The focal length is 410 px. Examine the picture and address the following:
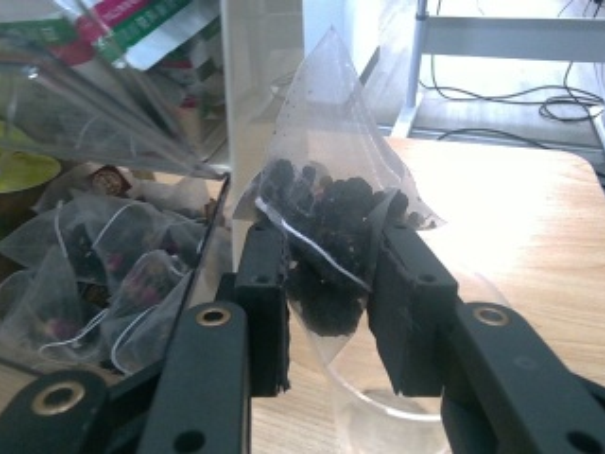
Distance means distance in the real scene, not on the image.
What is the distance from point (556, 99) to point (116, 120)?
2091 mm

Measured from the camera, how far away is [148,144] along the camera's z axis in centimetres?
14.8

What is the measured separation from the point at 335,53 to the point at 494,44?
5.568 ft

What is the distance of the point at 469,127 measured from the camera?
169.0cm

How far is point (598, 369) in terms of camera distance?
223 mm

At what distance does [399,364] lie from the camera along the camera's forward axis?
0.080 meters

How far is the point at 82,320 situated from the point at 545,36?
1.730 metres

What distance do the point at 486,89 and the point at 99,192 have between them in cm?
202.9

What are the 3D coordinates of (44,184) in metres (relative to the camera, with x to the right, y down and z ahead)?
(-0.148, -0.024, 0.230)

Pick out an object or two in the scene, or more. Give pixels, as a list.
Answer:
- clear cup (384, 413)

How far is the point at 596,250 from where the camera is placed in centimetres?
28.8

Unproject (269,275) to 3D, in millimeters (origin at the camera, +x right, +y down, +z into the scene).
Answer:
(-6, 9, 78)

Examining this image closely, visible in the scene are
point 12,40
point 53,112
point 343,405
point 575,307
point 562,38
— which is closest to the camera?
point 12,40

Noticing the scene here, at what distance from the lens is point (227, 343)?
0.064m

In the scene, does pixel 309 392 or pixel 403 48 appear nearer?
pixel 309 392

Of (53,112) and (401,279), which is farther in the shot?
(53,112)

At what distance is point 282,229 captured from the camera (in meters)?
0.093

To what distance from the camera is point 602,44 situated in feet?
4.617
